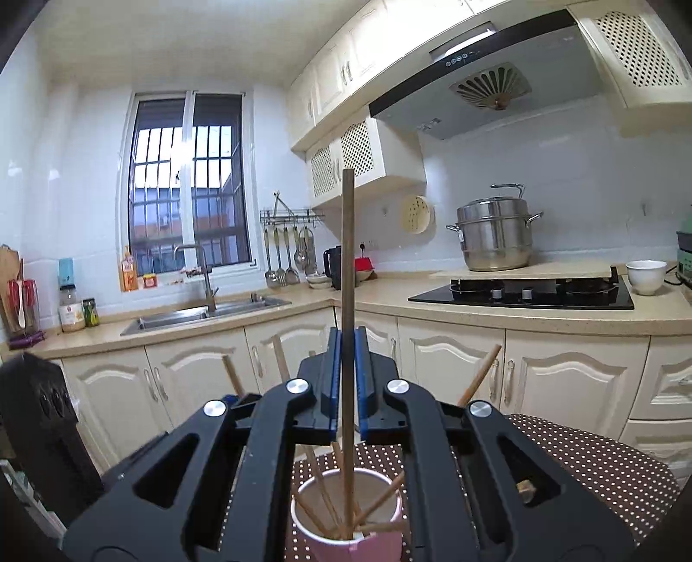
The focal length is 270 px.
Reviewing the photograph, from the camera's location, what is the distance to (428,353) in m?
0.804

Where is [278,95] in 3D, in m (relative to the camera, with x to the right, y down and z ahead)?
(-0.525, -1.305, 1.681)

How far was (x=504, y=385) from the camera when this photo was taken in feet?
1.899

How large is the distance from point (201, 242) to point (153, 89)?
4.056ft

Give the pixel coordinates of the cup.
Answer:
(376,548)

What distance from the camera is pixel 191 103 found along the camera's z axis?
1.386 meters

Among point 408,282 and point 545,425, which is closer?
point 545,425

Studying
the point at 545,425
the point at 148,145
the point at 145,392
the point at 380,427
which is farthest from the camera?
the point at 148,145

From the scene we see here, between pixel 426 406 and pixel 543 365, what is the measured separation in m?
0.655

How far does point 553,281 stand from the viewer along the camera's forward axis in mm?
679

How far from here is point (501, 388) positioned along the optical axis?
1.926ft

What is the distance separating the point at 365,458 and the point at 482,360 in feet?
1.601

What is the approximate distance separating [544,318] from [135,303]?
1.797 m

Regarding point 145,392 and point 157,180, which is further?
point 157,180

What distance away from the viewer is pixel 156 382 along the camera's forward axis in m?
0.761

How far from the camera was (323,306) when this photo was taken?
121.0 centimetres

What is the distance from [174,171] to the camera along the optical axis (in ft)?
4.578

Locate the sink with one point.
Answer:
(203, 313)

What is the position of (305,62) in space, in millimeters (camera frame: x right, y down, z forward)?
(-288, -1430, 1441)
